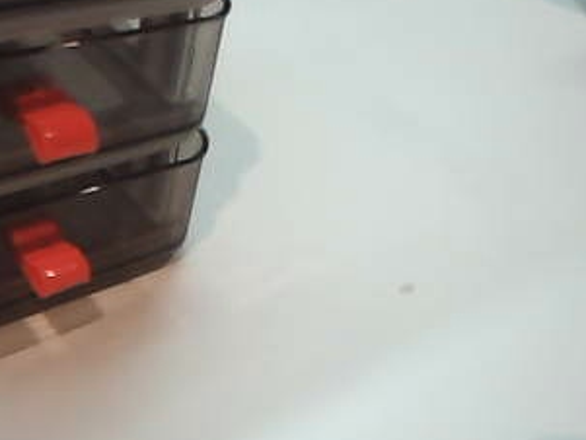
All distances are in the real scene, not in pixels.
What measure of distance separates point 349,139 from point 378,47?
0.099 metres

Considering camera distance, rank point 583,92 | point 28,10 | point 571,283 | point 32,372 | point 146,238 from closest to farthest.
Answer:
point 28,10 → point 32,372 → point 146,238 → point 571,283 → point 583,92

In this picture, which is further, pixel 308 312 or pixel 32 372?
pixel 308 312

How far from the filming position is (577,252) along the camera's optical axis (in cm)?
37.2

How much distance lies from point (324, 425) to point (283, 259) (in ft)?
0.250

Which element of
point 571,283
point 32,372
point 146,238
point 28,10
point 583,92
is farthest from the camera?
point 583,92

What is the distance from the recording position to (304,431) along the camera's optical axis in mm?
269

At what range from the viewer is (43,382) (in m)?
0.262

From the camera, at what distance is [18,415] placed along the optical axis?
25.1 centimetres

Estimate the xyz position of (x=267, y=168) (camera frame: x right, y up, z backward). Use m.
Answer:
(-0.011, 0.022, -0.374)

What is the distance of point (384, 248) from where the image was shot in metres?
0.348

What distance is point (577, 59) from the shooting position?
1.710 ft

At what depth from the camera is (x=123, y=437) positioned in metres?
0.253

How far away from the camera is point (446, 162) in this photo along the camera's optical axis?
0.407 m

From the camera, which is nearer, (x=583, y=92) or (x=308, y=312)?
(x=308, y=312)

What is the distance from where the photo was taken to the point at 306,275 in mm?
325

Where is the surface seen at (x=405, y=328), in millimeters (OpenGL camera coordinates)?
(39, -38, -314)

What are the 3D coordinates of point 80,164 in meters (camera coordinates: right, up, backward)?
(-0.063, 0.017, -0.259)

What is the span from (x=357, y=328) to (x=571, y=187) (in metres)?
0.153

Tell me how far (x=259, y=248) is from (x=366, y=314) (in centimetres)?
4.8

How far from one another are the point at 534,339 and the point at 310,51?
20.9 cm

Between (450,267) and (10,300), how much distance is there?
0.167 metres
